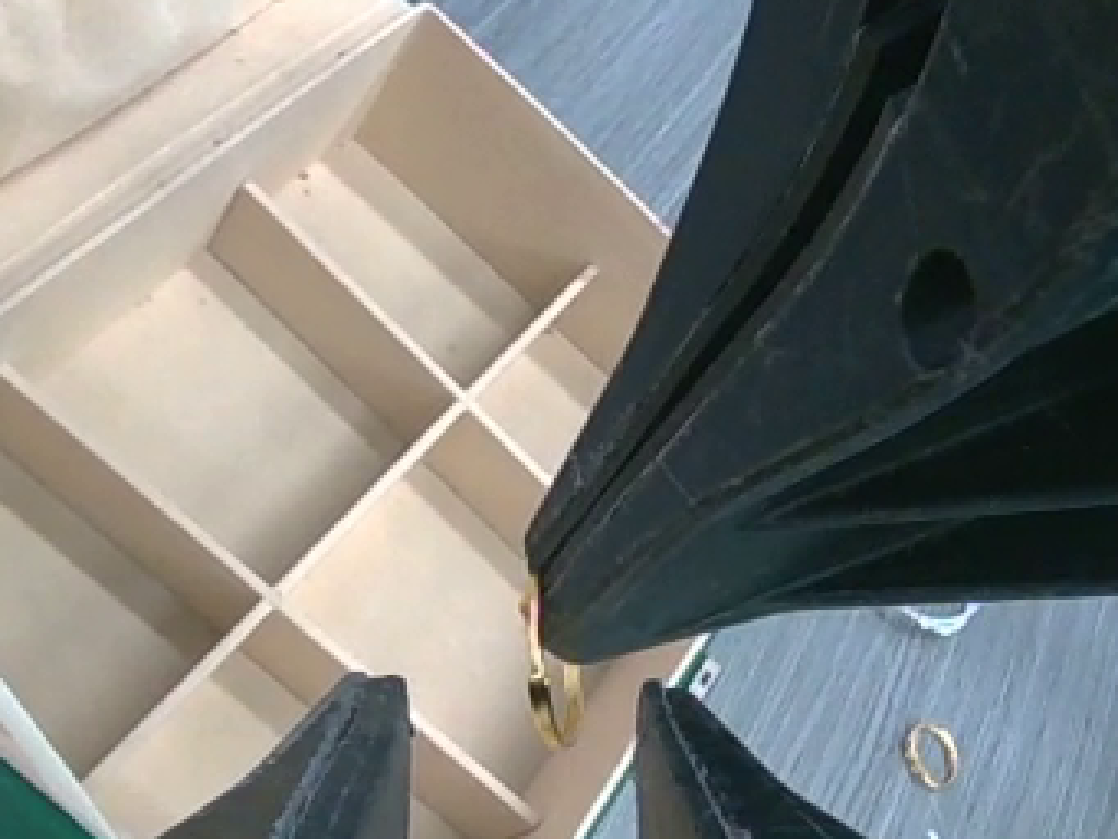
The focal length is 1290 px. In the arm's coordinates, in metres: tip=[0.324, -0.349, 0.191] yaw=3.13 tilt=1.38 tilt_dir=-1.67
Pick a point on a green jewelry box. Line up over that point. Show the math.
Green jewelry box: pixel (191, 299)
Spot straight below the gripper: (518, 711)
Gap right in the picture ≈ -0.021 m
Gap up in the picture ≈ 0.168 m
Picture right, in the arm's axes = (cos(yaw), sin(yaw)) = (cos(3.13), sin(3.13)) = (-1.000, 0.012)
Picture up, in the arm's axes = (-sin(yaw), cos(yaw)) = (-0.012, -1.000)
Move = gap right · picture right + gap up · picture up = -0.021 · (-1.000, 0.012) + 0.168 · (-0.012, -1.000) = (0.019, -0.168) m
Target = tip + move = (0.324, -0.349) + (0.019, -0.168) = (0.343, -0.517) m
Length of the move = √(0.019² + (-0.168)²) = 0.169 m
Already lined up (within 0.02 m)? 0.169 ≥ 0.02, so no
